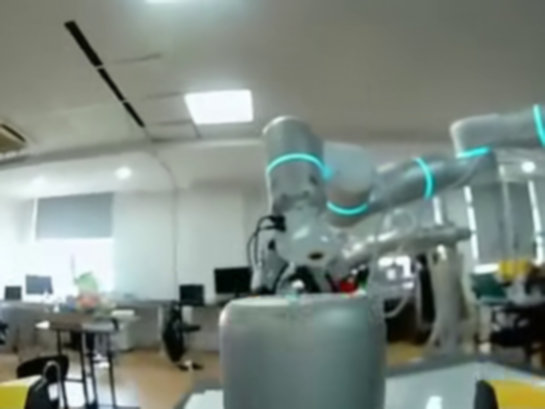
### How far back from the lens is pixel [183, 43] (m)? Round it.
2.4 m

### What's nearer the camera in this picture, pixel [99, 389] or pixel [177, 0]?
pixel [177, 0]

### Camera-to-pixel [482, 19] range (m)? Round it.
2.1 m

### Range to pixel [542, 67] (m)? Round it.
2.5 m

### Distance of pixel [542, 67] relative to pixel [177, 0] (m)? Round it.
3.1 m

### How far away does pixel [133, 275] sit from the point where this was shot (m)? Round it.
4.5 m

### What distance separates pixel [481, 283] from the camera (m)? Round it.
2.4 m

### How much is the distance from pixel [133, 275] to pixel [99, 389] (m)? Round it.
2.1 m

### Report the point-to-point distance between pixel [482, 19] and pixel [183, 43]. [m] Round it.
2.2 m

